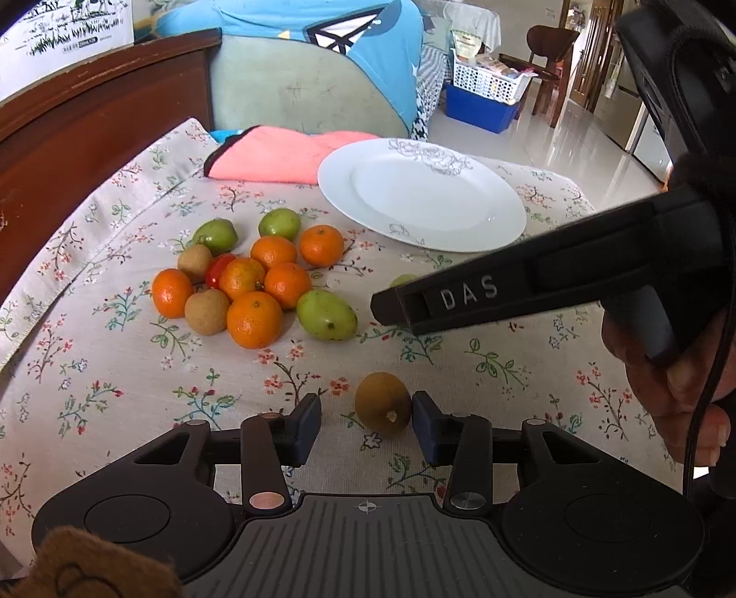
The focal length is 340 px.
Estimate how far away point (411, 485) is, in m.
0.15
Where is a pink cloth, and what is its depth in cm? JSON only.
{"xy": [269, 154], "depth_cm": 32.5}
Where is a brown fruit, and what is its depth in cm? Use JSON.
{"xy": [382, 395], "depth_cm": 15.1}
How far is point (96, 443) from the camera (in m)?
0.14
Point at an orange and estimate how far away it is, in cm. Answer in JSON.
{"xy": [254, 316], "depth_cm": 18.1}
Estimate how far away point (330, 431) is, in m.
0.17
